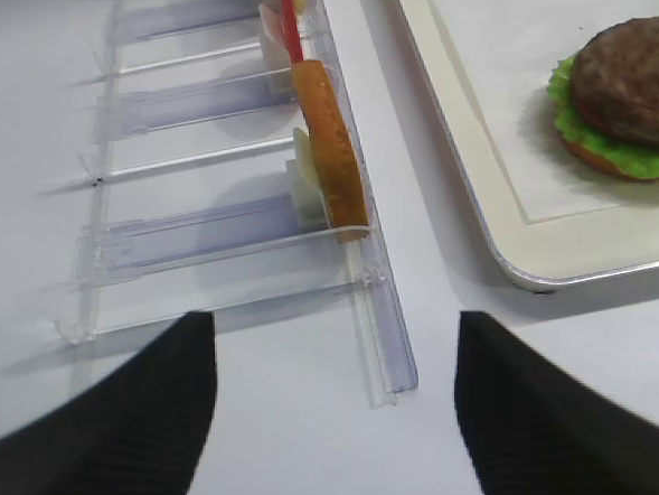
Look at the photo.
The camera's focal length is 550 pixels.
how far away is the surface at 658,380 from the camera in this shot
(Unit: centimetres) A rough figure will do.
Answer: 30 cm.
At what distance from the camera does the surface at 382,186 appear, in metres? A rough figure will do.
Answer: 0.38 m.
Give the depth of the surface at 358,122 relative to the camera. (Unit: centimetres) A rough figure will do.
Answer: 41 cm.
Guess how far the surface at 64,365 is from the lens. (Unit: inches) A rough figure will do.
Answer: 13 in.
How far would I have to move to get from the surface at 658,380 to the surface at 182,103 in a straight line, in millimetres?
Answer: 376 mm.
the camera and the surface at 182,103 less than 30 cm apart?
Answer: Nope.
